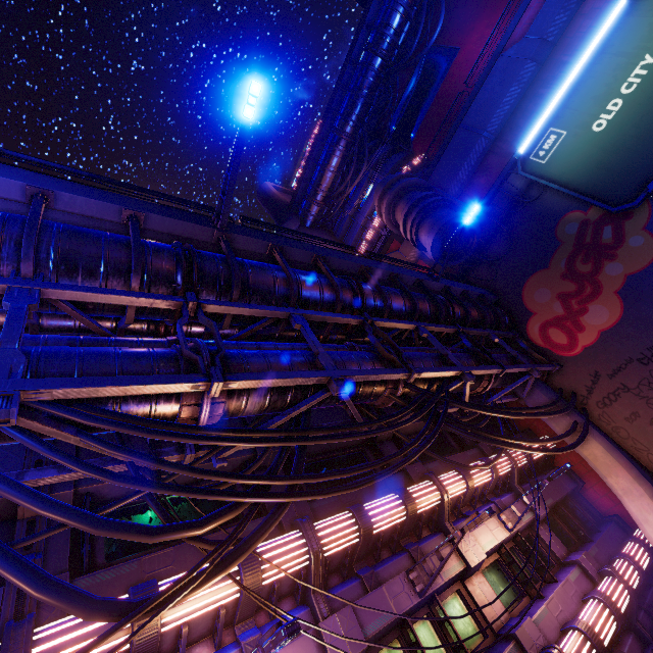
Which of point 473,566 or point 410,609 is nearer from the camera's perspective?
point 410,609

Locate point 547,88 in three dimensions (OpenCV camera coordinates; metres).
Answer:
(12.15, -13.10, 17.95)

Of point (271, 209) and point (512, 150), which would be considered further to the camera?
point (271, 209)

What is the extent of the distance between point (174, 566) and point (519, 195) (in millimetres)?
20110

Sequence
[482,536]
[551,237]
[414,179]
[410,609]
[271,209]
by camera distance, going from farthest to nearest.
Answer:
1. [271,209]
2. [414,179]
3. [551,237]
4. [482,536]
5. [410,609]

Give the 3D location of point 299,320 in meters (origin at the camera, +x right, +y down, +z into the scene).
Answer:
(-0.66, -0.14, 7.92)

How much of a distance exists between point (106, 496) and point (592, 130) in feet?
70.6

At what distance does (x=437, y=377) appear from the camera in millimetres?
9828

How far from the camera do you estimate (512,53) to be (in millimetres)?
18969

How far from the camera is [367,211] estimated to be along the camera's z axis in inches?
1560

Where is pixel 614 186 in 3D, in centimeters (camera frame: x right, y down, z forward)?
(1177, -573, 1334)

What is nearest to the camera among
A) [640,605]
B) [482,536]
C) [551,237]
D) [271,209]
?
[482,536]

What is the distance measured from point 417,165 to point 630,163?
24.5m

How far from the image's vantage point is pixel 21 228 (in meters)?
5.46

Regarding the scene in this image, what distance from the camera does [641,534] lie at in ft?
44.5

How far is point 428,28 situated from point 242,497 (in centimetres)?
4627

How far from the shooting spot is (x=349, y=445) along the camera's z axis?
11.7m

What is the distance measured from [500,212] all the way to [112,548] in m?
20.2

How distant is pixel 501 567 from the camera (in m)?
10.7

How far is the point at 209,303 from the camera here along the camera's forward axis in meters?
6.84

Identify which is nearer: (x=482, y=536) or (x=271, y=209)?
(x=482, y=536)

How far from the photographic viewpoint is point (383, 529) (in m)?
8.81

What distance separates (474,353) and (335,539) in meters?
7.80
